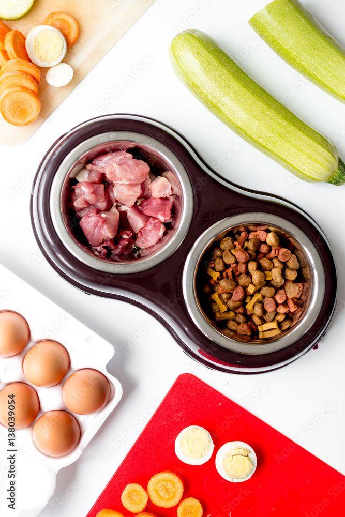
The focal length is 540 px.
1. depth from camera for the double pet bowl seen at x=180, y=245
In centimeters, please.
47.4 cm
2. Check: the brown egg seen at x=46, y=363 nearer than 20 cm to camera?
nope
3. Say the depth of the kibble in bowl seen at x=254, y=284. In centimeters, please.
48.6 cm
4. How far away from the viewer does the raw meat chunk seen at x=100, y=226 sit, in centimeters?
47.0 cm
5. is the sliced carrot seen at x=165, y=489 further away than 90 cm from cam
nope
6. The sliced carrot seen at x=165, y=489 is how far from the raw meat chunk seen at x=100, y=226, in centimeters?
27.1 cm
